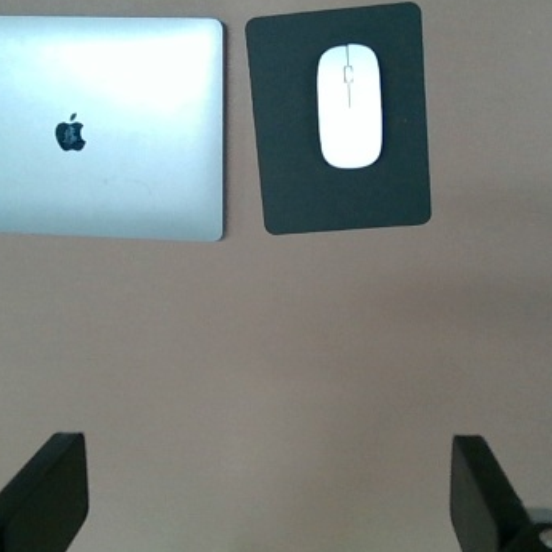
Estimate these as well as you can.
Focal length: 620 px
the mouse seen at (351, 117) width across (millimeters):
59
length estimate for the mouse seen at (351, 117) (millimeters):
113
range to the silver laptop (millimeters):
601
